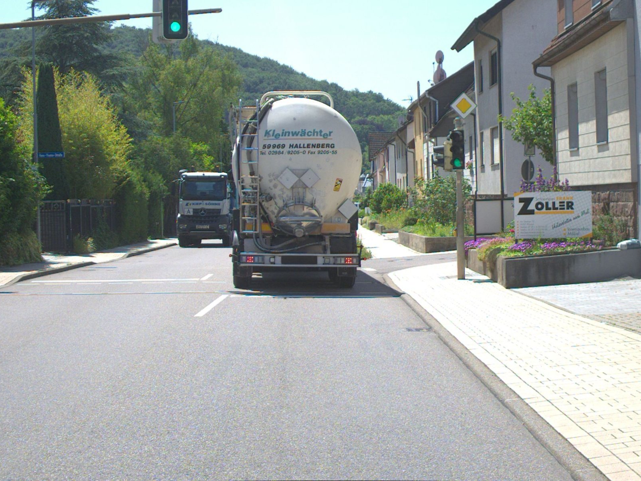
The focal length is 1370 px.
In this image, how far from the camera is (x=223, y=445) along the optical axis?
9042 millimetres

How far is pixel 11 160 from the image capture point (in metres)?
36.9

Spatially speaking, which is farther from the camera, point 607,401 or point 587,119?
point 587,119

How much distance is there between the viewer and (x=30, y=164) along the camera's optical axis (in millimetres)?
36800

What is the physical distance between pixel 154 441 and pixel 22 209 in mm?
29149

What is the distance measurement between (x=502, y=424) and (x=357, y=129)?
53.8 ft

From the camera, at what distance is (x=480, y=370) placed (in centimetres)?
1328

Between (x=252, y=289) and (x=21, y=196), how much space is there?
38.1 ft

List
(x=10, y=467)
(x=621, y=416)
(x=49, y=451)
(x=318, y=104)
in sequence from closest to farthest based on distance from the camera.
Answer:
(x=10, y=467) < (x=49, y=451) < (x=621, y=416) < (x=318, y=104)

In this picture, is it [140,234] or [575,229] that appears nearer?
[575,229]

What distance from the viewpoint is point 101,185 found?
52820 millimetres

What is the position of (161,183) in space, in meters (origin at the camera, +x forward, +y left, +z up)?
(75.05, 8.70, 3.09)

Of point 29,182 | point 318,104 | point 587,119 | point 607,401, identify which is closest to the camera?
point 607,401

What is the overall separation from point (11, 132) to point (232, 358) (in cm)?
2351

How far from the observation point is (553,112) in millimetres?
36903

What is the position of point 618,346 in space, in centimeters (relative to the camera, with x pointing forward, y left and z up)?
(1420, -309, -109)

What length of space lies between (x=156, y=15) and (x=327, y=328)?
12328 mm

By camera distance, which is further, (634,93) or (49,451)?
(634,93)

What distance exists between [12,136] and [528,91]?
17.2 metres

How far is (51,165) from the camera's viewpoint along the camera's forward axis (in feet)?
141

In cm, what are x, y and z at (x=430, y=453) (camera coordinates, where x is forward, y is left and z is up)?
(875, -70, -135)

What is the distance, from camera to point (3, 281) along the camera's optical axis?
3090 cm

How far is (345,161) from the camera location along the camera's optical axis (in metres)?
25.8
